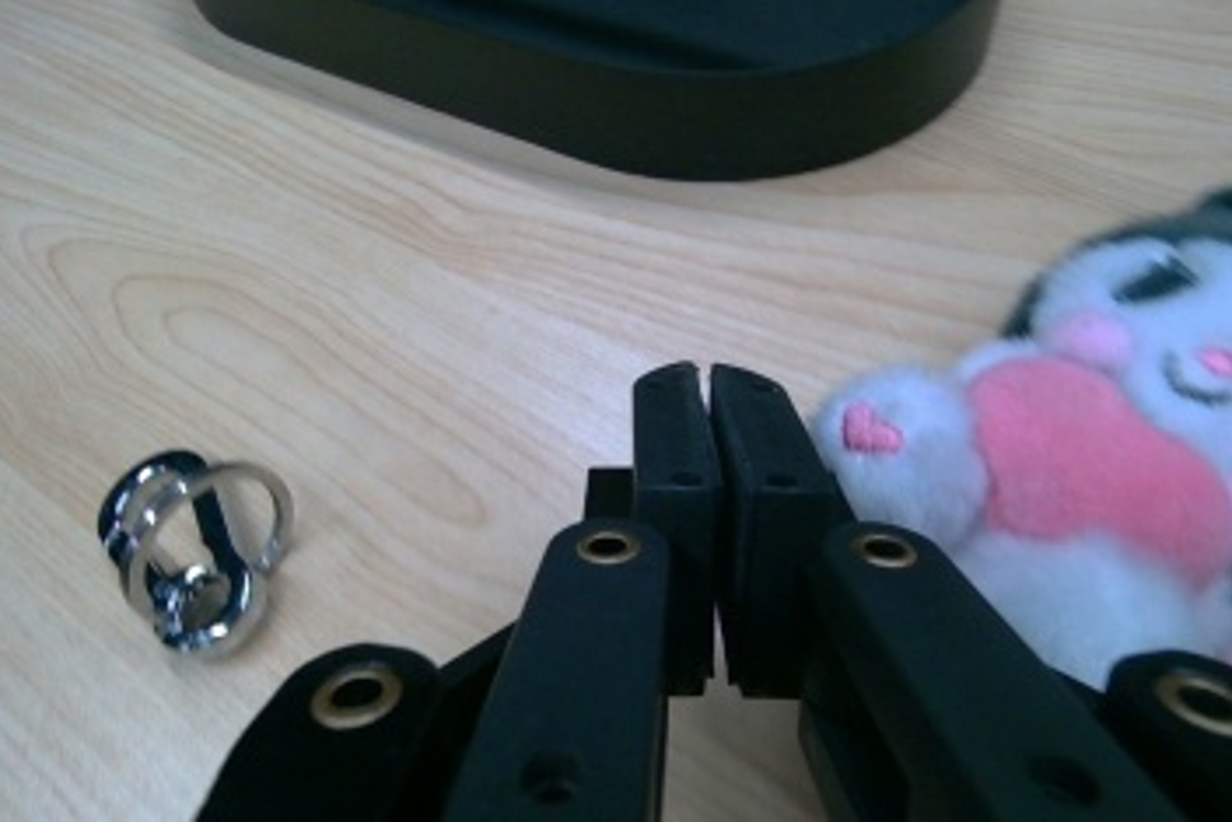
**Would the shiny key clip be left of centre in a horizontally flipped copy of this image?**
no

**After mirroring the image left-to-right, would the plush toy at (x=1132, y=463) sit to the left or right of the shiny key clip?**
left

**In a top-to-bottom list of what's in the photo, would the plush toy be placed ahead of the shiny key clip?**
yes

